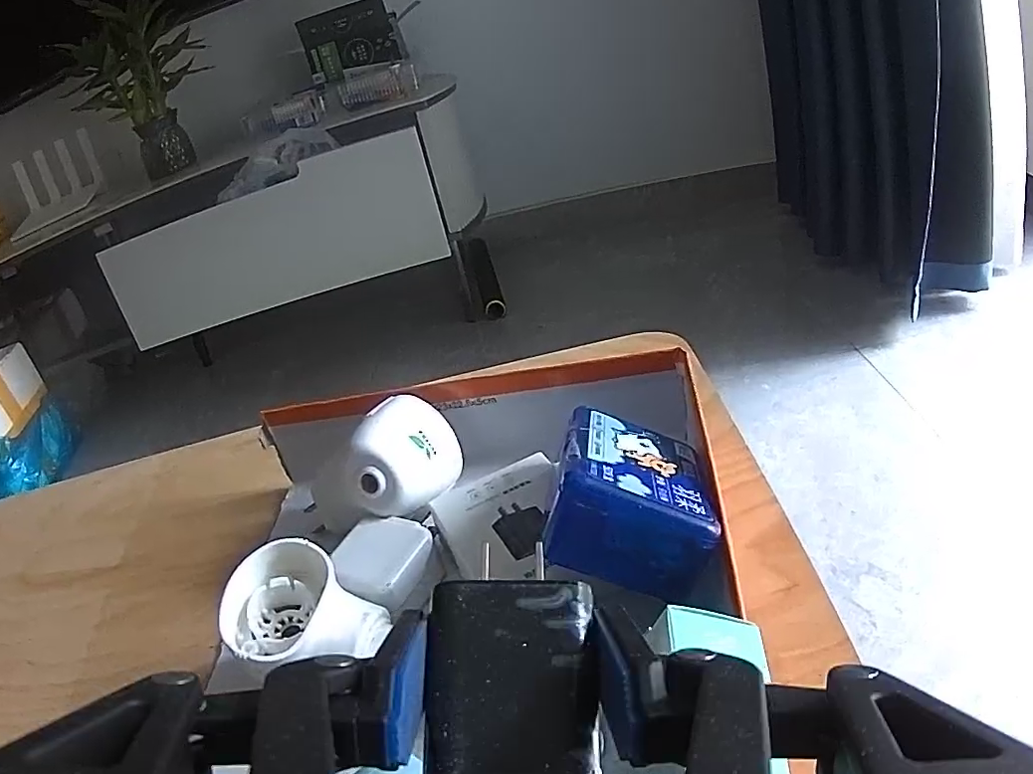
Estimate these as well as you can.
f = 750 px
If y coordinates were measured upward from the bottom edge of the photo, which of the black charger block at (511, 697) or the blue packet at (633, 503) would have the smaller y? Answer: the black charger block
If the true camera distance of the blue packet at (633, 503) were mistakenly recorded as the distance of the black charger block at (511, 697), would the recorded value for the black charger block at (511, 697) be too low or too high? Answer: too high
